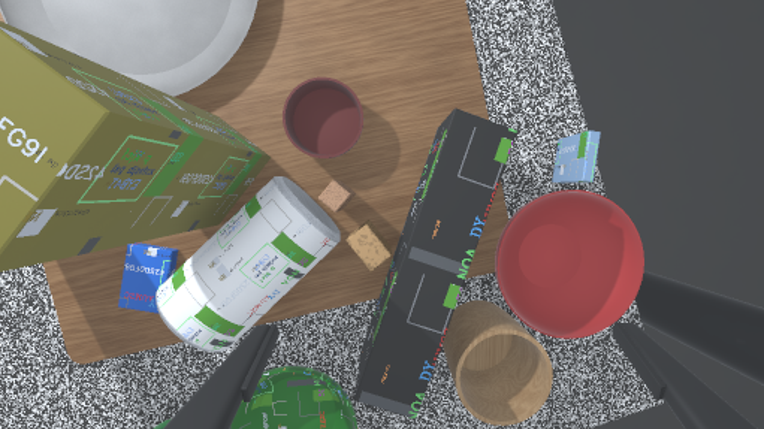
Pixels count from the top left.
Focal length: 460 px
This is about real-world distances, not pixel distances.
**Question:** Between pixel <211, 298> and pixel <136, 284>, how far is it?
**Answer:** 94mm

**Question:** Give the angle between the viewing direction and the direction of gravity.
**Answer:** 3 degrees

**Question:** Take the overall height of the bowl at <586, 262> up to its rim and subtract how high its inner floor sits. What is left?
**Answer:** 43mm

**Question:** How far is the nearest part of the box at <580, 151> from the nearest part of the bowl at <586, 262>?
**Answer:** 6mm

